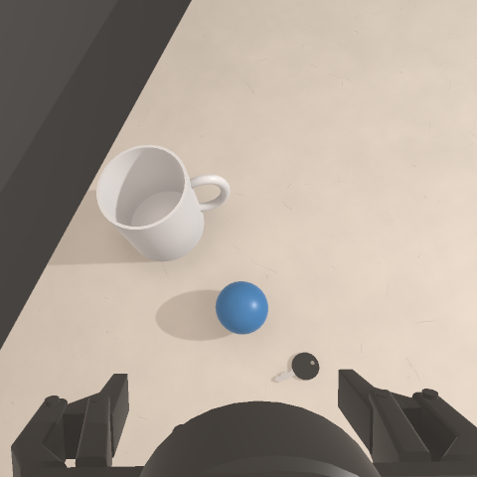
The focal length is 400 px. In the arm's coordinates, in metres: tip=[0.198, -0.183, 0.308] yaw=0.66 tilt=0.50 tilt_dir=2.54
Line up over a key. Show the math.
Key: at (301, 368)
Going straight down, the gripper lands at: (256, 391)
Gap right in the image: about 0.045 m
Gap up in the image: about 0.021 m
Image right, in the arm's axes = (cos(yaw), sin(yaw)) = (cos(0.66), sin(0.66)) = (0.790, 0.613)
Image up, in the arm's axes = (-sin(yaw), cos(yaw)) = (-0.613, 0.790)
Move = gap right * image right + gap up * image up = 0.045 * (0.790, 0.613) + 0.021 * (-0.613, 0.790) = (0.023, 0.044) m
Goal = tip + move = (0.198, -0.183) + (0.023, 0.044) = (0.221, -0.139) m
Length of the move = sqrt(0.023^2 + 0.044^2) = 0.050 m
Lined up before the move (within 0.02 m)? 0.050 >= 0.02, so no
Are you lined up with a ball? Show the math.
Ball: at (241, 307)
Going straight down, the gripper lands at: (256, 391)
Gap right in the image: about -0.006 m
Gap up in the image: about 0.073 m
Image right, in the arm's axes = (cos(yaw), sin(yaw)) = (cos(0.66), sin(0.66)) = (0.790, 0.613)
Image up, in the arm's axes = (-sin(yaw), cos(yaw)) = (-0.613, 0.790)
Move = gap right * image right + gap up * image up = -0.006 * (0.790, 0.613) + 0.073 * (-0.613, 0.790) = (-0.049, 0.054) m
Goal = tip + move = (0.198, -0.183) + (-0.049, 0.054) = (0.149, -0.129) m
Length of the move = sqrt((-0.049)^2 + 0.054^2) = 0.073 m
Lined up (within 0.02 m)? 0.073 >= 0.02, so no
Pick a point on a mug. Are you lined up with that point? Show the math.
Mug: at (151, 197)
Going straight down, the gripper lands at: (256, 391)
Gap right in the image: about -0.112 m
Gap up in the image: about 0.223 m
Image right, in the arm's axes = (cos(yaw), sin(yaw)) = (cos(0.66), sin(0.66)) = (0.790, 0.613)
Image up, in the arm's axes = (-sin(yaw), cos(yaw)) = (-0.613, 0.790)
Move = gap right * image right + gap up * image up = -0.112 * (0.790, 0.613) + 0.223 * (-0.613, 0.790) = (-0.225, 0.108) m
Goal = tip + move = (0.198, -0.183) + (-0.225, 0.108) = (-0.027, -0.075) m
Length of the move = sqrt((-0.225)^2 + 0.108^2) = 0.250 m
Lined up (within 0.02 m)? 0.250 >= 0.02, so no
